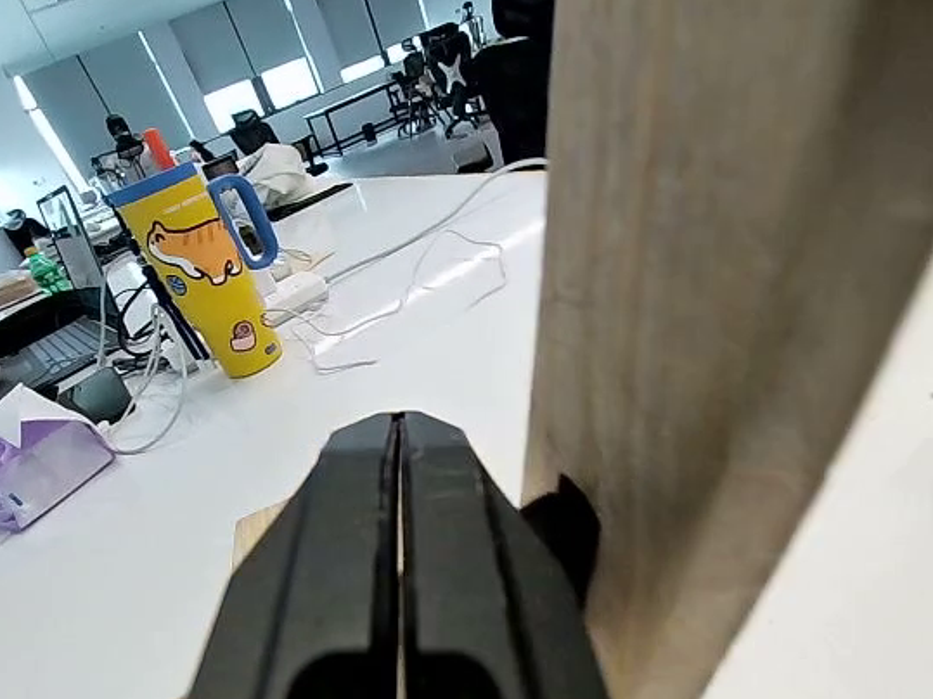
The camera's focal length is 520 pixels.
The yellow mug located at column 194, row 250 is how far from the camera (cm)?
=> 49.8
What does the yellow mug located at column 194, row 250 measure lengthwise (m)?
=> 0.205
